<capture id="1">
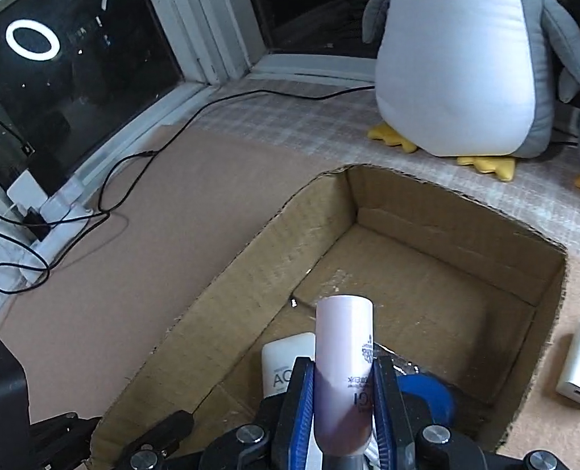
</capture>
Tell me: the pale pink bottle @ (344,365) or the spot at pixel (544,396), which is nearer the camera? The pale pink bottle @ (344,365), I think.
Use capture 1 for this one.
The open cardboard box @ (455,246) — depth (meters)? The depth is 0.218 m.
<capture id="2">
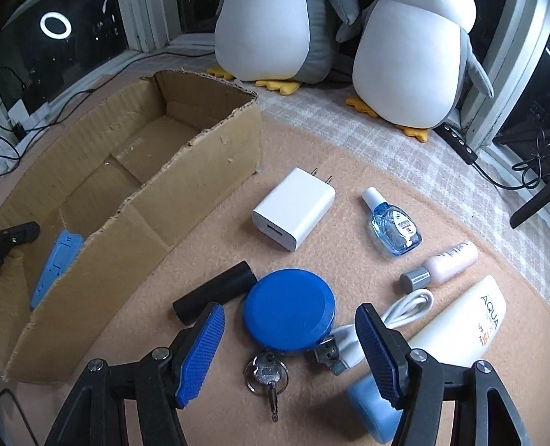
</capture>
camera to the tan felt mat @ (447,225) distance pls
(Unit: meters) Looks like 0.168 m.
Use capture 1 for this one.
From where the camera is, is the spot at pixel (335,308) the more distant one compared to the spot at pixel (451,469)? Yes
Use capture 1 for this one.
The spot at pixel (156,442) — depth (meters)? It's roughly 0.173 m from the lens.
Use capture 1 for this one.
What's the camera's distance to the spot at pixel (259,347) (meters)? 0.233 m from the camera.
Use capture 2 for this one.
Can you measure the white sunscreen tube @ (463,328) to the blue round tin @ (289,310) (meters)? Just about 0.108 m.
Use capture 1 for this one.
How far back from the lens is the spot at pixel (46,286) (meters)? 0.374 m or so.
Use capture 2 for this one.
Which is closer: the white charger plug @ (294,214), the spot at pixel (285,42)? The white charger plug @ (294,214) is closest.
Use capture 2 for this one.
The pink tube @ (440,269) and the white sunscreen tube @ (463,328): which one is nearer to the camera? The white sunscreen tube.
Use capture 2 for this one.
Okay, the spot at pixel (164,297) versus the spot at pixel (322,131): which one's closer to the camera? Pretty sure it's the spot at pixel (164,297).
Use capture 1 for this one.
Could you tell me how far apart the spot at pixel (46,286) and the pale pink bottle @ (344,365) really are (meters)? About 0.431 m.
